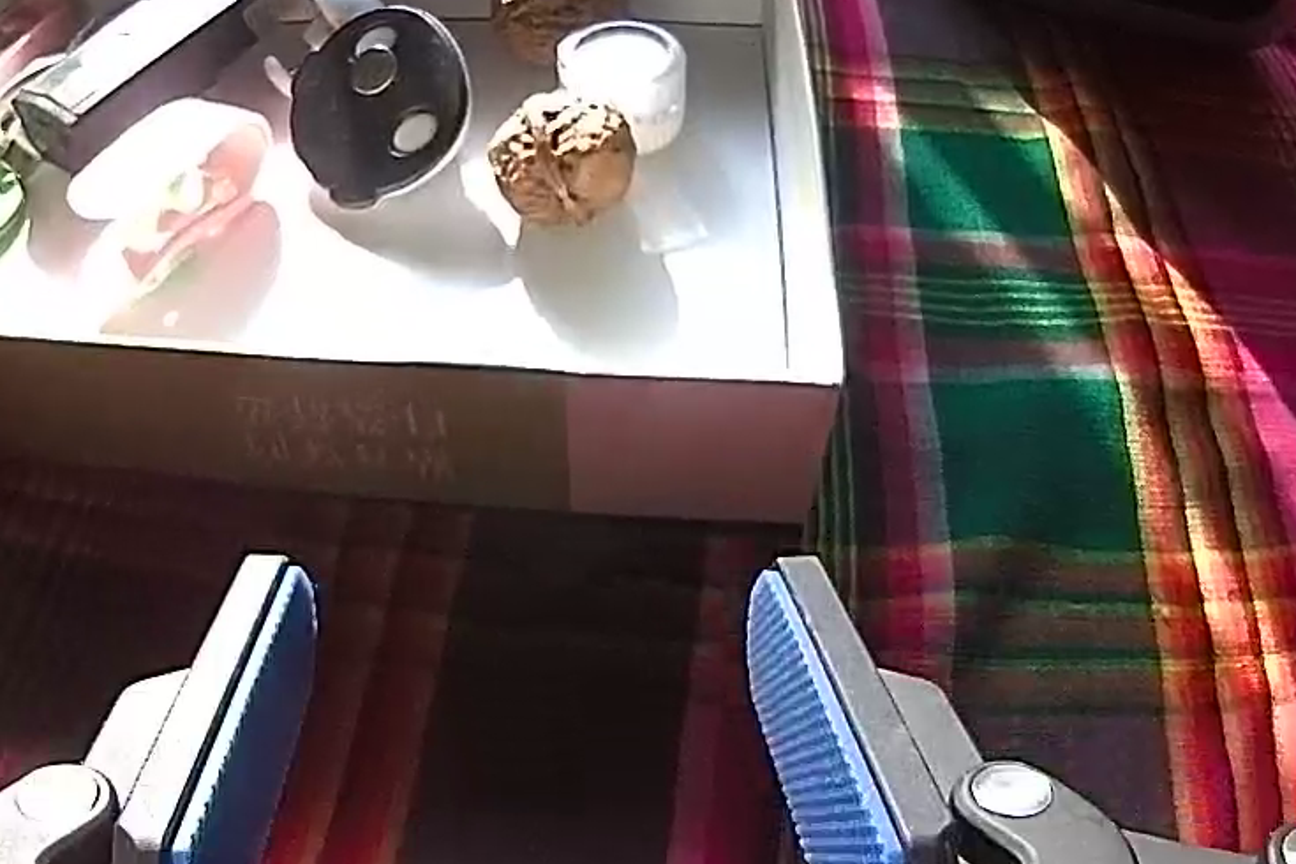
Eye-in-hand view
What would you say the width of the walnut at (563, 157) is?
2.7 cm
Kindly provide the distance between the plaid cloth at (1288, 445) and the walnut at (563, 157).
15.0 cm
